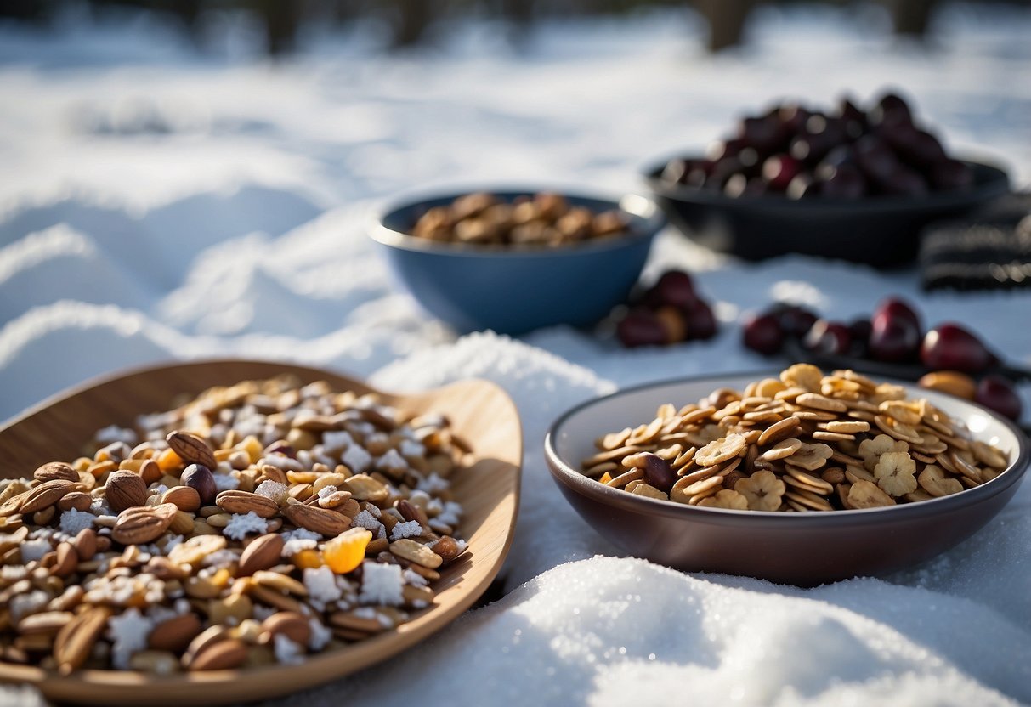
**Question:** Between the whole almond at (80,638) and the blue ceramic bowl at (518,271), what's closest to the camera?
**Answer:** The whole almond

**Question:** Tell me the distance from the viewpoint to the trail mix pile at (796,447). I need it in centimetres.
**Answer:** 49 centimetres

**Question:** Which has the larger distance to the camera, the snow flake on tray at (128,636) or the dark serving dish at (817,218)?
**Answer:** The dark serving dish

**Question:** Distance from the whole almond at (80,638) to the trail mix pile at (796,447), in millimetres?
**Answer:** 229 millimetres

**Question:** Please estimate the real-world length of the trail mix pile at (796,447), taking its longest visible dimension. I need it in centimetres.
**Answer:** 14 centimetres

